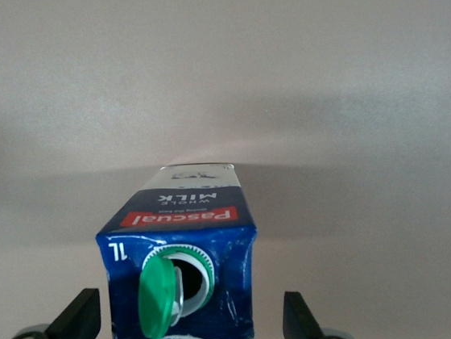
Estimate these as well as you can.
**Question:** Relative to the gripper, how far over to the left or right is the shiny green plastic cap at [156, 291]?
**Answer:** left by 0.011 metres

